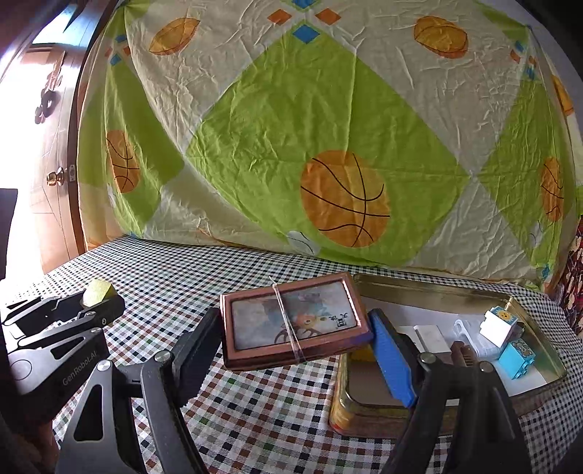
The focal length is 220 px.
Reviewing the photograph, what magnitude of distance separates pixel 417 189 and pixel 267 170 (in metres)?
0.255

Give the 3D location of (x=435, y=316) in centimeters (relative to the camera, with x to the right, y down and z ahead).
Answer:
(20.3, 9.3, 26.4)

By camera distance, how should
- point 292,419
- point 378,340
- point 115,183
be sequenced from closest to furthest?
point 378,340, point 292,419, point 115,183

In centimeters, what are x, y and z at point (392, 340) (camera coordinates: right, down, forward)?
(4.0, 3.6, 8.0)

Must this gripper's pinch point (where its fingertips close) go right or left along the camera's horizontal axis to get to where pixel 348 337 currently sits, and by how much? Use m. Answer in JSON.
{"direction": "right", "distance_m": 0.024}

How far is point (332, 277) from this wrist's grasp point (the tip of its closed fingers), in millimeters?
32

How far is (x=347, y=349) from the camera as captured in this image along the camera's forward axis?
0.096 meters

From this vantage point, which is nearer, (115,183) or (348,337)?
(348,337)

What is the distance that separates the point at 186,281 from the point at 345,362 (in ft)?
0.916

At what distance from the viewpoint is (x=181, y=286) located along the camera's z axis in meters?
0.316

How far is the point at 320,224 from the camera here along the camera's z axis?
37.4 cm

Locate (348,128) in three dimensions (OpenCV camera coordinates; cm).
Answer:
(8.5, -19.3, 30.9)

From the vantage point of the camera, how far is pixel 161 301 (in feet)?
0.892

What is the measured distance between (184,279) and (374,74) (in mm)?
465

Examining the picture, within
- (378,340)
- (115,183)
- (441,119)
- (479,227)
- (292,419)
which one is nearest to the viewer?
(378,340)

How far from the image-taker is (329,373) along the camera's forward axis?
19.3cm

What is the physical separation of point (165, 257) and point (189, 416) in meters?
0.340

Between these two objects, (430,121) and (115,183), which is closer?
(430,121)

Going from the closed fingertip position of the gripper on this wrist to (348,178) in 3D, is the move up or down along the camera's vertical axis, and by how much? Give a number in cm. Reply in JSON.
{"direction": "up", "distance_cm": 15.2}

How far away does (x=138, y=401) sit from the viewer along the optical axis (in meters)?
0.128

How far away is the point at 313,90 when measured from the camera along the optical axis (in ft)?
0.966

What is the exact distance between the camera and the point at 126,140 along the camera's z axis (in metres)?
0.369

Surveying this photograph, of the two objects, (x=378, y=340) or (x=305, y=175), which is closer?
(x=378, y=340)

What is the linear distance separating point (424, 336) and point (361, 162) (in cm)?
26.8

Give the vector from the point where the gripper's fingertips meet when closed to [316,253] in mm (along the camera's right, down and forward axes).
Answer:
(42, -32, 300)

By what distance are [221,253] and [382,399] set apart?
37.7 cm

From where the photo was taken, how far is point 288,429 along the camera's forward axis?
134 millimetres
